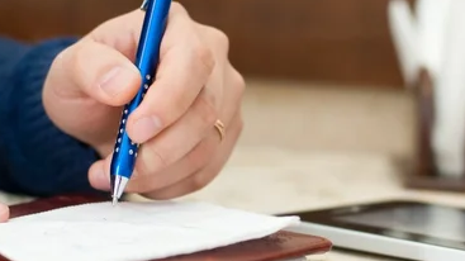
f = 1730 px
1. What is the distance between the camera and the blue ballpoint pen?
~79.1 cm
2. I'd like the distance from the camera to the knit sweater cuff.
~90.7 cm
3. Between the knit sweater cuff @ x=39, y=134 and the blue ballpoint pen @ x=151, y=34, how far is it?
~14.4 cm
